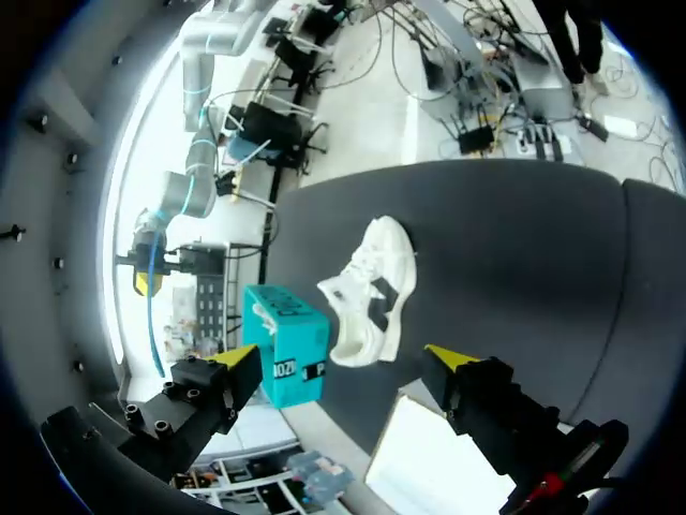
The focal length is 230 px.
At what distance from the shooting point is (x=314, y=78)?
2507mm

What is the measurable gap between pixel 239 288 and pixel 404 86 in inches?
126.75

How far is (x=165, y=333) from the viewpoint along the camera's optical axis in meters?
2.518

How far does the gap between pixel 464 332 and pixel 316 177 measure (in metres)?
2.258

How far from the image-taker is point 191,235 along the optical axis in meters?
2.588

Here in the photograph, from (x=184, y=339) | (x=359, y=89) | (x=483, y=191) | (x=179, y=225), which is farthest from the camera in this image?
(x=184, y=339)

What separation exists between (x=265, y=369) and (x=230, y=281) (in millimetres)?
2647

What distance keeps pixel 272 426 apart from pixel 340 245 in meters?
3.190

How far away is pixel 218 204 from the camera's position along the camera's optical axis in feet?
8.996

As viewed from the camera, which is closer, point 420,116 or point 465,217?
point 465,217

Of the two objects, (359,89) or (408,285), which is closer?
(408,285)

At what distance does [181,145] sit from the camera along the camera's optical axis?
2.257 m

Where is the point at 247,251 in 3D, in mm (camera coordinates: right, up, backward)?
(-1390, 168, -3069)

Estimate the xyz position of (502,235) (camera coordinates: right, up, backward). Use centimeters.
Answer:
(23.5, 4.1, -27.4)

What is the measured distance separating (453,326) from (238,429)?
329.0cm

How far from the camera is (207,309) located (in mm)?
2537

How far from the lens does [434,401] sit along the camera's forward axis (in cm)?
25.4

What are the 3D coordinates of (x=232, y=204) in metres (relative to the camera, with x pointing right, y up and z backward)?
(-1.573, 0.832, -2.858)

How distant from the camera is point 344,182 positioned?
0.602 m

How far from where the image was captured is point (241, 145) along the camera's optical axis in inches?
74.04

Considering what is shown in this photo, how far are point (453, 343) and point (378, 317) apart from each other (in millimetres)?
139

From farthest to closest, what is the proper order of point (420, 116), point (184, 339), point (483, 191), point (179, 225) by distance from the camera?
point (184, 339) → point (179, 225) → point (420, 116) → point (483, 191)

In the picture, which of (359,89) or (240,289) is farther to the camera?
(240,289)
